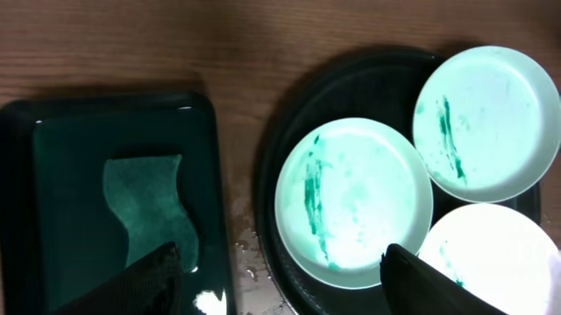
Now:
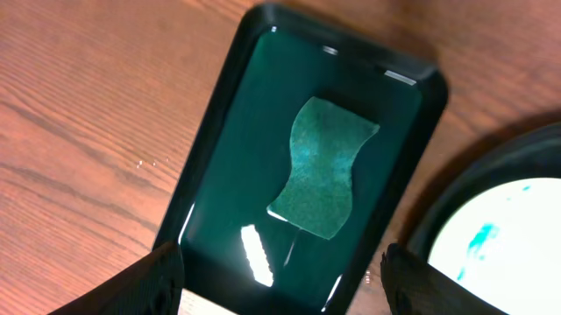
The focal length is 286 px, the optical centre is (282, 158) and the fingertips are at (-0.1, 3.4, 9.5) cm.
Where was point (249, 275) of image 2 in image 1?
out of view
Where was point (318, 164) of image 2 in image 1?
[143, 214]
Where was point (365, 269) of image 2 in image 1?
[232, 274]
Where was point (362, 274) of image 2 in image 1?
[233, 280]
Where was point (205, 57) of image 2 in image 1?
out of view
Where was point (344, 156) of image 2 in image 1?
[163, 194]
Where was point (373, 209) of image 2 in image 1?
[220, 221]
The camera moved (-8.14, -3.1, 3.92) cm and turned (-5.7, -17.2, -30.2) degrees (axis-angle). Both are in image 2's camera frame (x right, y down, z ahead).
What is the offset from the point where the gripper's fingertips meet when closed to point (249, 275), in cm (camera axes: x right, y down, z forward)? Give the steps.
In image 1: out of view, so can't triangulate
Estimated depth ≈ 29.5 cm
Right of the camera ≈ -3.5 cm
Down from the camera ≈ 12.2 cm
Offset = (right, down, depth) - fingertips = (-3.5, 12.2, 29.5) - (-0.1, 3.4, 9.5) = (-3.4, 8.8, 20.0) cm
If I closed now, would that point be between the fingertips? no
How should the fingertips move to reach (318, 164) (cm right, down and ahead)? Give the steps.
In image 1: (143, 214)
Lens distortion: small
With the camera's turn undone = (143, 214) rotated by (5.7, 17.2, 30.2) degrees = (234, 133)
Disparity in x = 234 - 318 = -84 px
Pixels from centre = 234 - 282 = -48 px
Depth = (focal length · move right - pixels from centre · move ahead) / disparity = (286 · (-8.14) - (-48) · 3.92) / (-84) = (-2328.04 - (-188.16)) / (-84) = -2139.88 / (-84) = 25.5 cm
Right of the camera = (x - centre x) · depth / focal length = (318 - 282) · 25.5 / 286 = 3.2 cm
Down from the camera = (y - centre y) · depth / focal length = (164 - 158) · 25.5 / 286 = 0.5 cm
Offset = (right, down, depth) - fingertips = (3.2, 0.5, 25.5) - (-0.1, 3.4, 9.5) = (3.3, -2.9, 16.0) cm
If I closed now, would that point be between the fingertips? no
